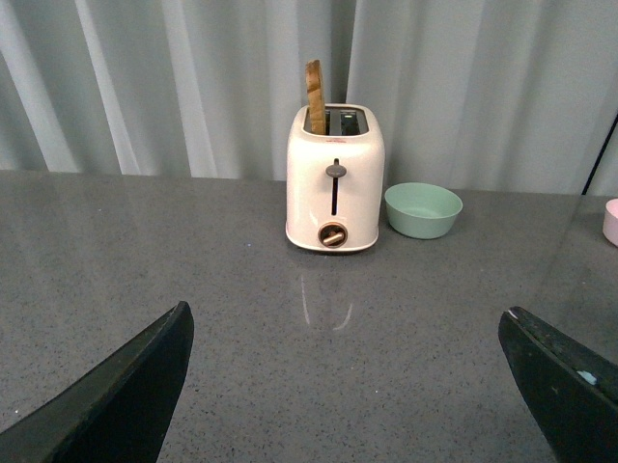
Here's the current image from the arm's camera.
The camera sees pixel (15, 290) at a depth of 48.5 centimeters.
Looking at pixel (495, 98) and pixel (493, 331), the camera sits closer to pixel (493, 331).
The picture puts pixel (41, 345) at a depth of 40.8 centimeters.
